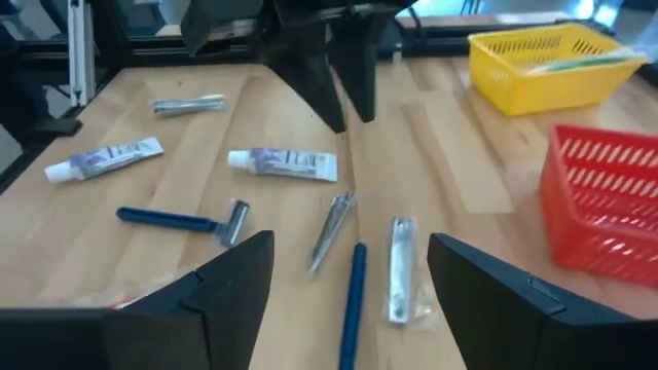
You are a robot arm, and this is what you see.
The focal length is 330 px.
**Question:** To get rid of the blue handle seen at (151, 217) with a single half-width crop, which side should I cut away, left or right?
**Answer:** Left.

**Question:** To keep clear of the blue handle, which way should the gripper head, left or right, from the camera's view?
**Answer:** Right.

